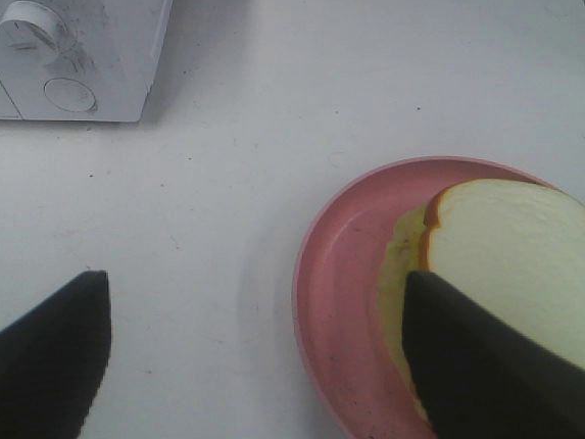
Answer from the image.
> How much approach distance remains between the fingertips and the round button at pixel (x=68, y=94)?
27.0 cm
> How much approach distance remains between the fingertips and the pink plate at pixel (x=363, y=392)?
12.7 cm
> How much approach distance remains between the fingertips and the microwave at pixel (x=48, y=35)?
21.7 cm
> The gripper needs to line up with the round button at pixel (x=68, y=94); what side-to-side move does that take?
left by 13.2 cm
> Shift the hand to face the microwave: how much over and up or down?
left by 12.1 cm / up by 4.0 cm
